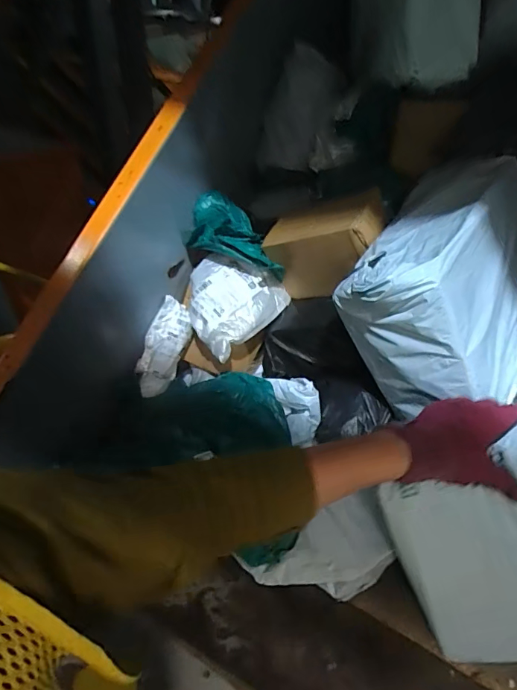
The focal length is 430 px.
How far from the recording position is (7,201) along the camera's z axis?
166.7cm

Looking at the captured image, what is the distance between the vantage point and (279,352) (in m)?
0.689

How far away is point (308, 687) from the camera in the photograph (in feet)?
1.456

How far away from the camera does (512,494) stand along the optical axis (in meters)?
0.414

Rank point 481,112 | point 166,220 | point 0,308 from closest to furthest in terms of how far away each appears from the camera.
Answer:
point 481,112, point 166,220, point 0,308

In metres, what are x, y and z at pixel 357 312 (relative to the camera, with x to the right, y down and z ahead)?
(0.111, -0.036, 0.483)

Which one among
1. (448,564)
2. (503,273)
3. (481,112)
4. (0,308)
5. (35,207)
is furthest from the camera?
(35,207)

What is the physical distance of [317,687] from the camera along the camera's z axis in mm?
446

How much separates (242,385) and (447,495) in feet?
1.061

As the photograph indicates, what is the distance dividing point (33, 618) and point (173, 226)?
2.122 feet

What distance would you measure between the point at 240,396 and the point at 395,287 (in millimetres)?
300

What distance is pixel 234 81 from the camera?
1.904ft

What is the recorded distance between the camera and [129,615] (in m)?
0.465

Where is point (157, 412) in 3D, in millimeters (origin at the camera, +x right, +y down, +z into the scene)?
(-165, 110, 701)

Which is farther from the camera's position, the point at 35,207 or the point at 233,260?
the point at 35,207

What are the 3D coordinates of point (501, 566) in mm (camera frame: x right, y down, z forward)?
(250, 228, 442)

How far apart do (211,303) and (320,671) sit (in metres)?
0.487

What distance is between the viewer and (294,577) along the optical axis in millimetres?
540

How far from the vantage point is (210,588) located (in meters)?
0.525

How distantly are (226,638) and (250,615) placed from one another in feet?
0.138

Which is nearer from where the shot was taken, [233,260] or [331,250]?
[331,250]

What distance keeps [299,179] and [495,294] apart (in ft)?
1.322
